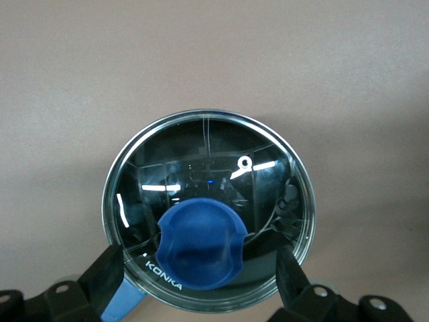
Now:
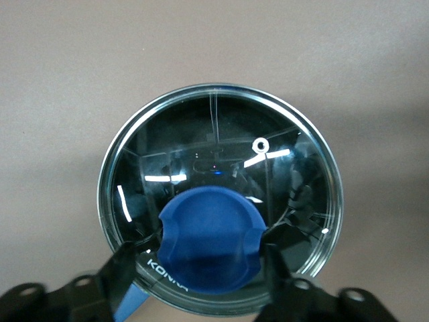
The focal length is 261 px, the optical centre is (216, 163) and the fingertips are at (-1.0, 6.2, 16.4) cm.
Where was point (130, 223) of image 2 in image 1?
[128, 228]
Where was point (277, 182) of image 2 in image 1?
[258, 194]
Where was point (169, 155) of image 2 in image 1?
[164, 166]
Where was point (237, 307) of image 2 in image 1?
[225, 304]
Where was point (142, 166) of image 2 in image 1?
[140, 177]
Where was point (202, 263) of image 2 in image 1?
[193, 263]
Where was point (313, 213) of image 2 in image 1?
[296, 220]
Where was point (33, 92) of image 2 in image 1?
[41, 109]
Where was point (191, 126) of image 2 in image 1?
[185, 141]
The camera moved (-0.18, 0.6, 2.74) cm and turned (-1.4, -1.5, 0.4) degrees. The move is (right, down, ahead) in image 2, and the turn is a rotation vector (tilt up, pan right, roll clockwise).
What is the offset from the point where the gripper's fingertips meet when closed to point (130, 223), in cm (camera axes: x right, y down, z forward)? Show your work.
In image 1: (128, 228)
Lens distortion: small
With the camera's turn undone = (128, 228) rotated by (1.4, 1.5, -0.4) degrees = (136, 221)
Disparity in x = 136 − 130 = 6 px, too small to triangulate
Depth by eye ≈ 19.1 cm
Right of the camera = (x − centre x) × depth ÷ focal length = (130 − 216) × 19.1 ÷ 261 = -6.3 cm
Down from the camera = (y − centre y) × depth ÷ focal length = (223 − 163) × 19.1 ÷ 261 = 4.4 cm
Offset = (right, down, depth) − fingertips = (-6.3, 4.4, 19.1) − (-1.0, 6.2, 16.4) = (-5.3, -1.8, 2.7) cm
Between the fingers? no
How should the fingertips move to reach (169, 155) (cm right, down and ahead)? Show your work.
In image 1: (164, 166)
Lens distortion: small
With the camera's turn undone = (164, 166) rotated by (1.4, 1.5, -0.4) degrees = (171, 160)
Disparity in y = 160 − 155 = 5 px, too small to triangulate
Depth by eye ≈ 17.6 cm
Right of the camera = (x − centre x) × depth ÷ focal length = (169 − 216) × 17.6 ÷ 261 = -3.2 cm
Down from the camera = (y − centre y) × depth ÷ focal length = (155 − 163) × 17.6 ÷ 261 = -0.5 cm
Offset = (right, down, depth) − fingertips = (-3.2, -0.5, 17.6) − (-1.0, 6.2, 16.4) = (-2.2, -6.7, 1.2) cm
Between the fingers? no
